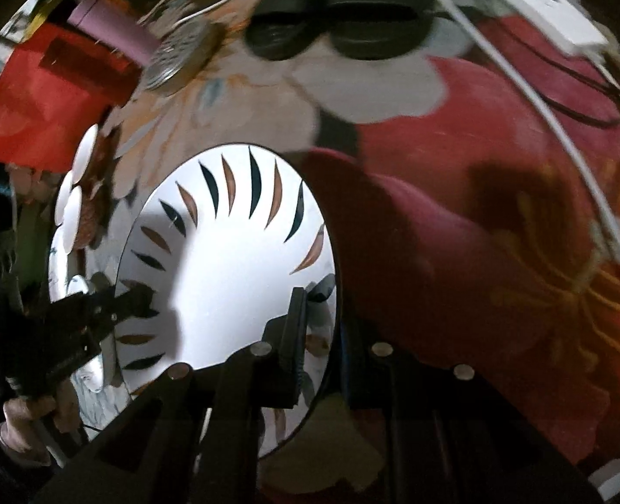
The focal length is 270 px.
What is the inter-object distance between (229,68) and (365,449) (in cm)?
39.8

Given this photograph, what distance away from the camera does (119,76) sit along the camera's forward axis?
1.051 ft

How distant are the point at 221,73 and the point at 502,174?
313 millimetres

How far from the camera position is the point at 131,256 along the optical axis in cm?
18.9

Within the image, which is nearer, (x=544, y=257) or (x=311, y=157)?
(x=544, y=257)

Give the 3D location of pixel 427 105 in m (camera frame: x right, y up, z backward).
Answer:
(0.089, 0.110, -0.166)

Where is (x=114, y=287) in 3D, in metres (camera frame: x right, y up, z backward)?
(-0.165, -0.033, -0.180)

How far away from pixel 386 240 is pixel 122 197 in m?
0.357

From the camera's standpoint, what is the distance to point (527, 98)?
131 millimetres

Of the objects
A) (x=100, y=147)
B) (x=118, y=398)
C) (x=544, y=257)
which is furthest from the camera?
(x=100, y=147)

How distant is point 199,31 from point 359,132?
0.910 feet

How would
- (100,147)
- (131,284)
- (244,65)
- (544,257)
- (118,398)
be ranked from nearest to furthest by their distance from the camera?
(544,257) → (131,284) → (244,65) → (118,398) → (100,147)

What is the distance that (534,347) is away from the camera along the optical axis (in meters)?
0.123

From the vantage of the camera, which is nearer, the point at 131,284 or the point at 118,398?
the point at 131,284

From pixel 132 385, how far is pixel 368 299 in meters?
0.191

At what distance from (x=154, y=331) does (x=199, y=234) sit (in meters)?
0.088

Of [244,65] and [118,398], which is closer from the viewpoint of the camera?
[244,65]

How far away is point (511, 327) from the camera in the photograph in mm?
133

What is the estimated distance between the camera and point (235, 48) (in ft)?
0.836

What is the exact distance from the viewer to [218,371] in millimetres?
74

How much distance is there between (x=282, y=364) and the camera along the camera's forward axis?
0.077m

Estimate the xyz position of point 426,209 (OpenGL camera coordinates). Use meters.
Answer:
(0.077, 0.028, -0.163)

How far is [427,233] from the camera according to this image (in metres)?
0.162
